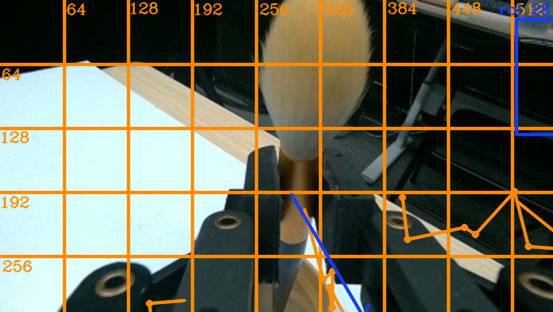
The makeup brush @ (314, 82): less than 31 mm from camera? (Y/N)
N
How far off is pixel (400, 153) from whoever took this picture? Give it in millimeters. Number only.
1626
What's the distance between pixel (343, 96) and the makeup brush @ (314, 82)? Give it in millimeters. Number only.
8
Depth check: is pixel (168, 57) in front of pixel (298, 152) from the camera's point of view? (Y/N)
N
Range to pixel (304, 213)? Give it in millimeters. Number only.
99
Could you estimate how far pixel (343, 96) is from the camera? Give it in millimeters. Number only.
73
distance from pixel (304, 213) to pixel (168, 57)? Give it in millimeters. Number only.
1676
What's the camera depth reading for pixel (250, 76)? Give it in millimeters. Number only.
1661
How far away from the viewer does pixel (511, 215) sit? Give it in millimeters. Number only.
1418
